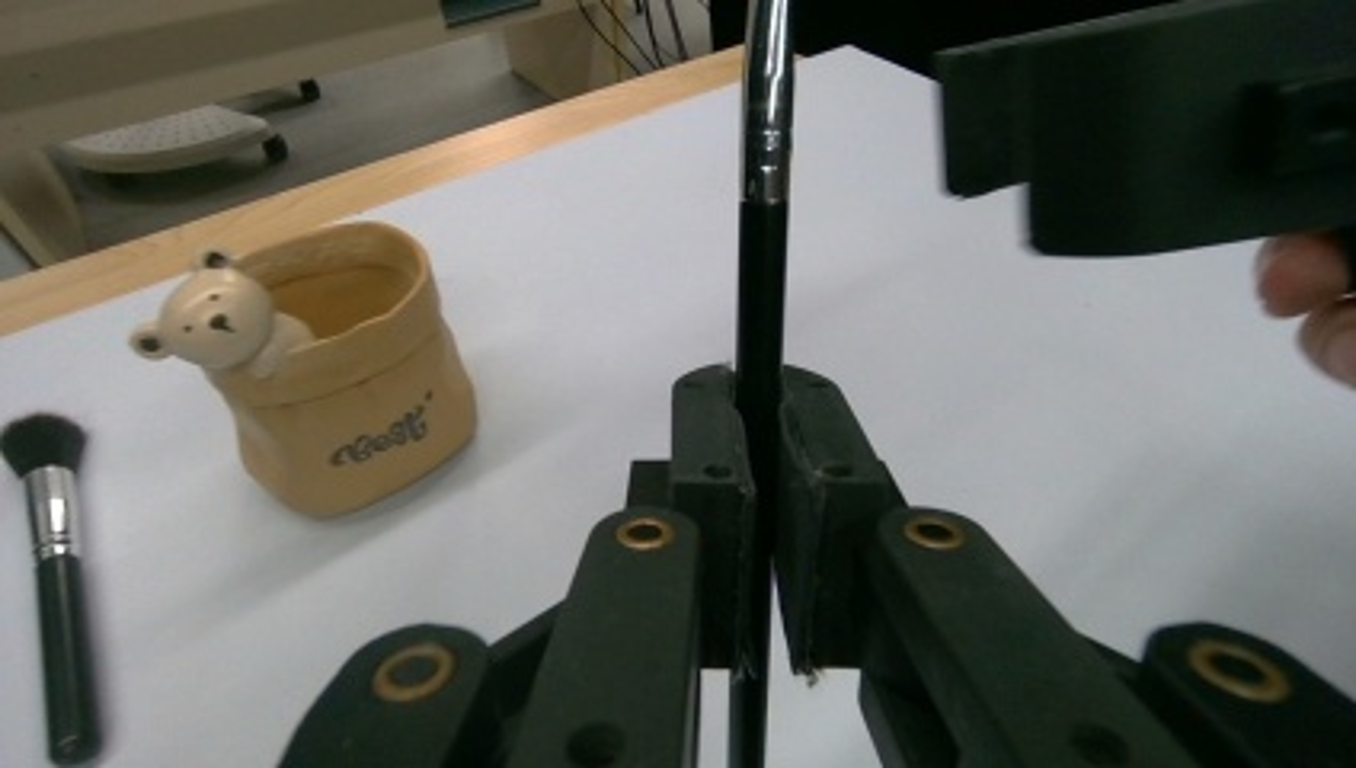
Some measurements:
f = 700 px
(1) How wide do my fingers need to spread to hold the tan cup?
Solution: 8.7 cm
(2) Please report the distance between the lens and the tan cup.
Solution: It's 22.2 cm away.
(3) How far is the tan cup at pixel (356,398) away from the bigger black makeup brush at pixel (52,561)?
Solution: Looks like 12.1 cm.
